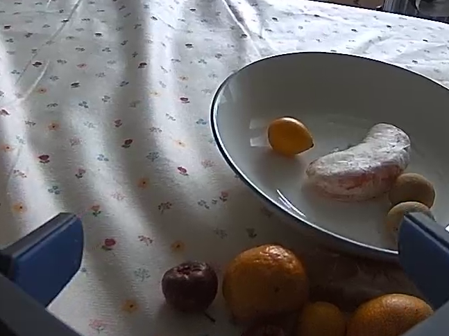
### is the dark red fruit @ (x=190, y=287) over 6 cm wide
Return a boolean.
false

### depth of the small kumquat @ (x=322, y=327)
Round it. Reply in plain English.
Roughly 21 cm from the viewpoint.

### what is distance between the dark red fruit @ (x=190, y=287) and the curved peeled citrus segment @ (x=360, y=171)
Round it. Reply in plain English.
Approximately 13 cm.

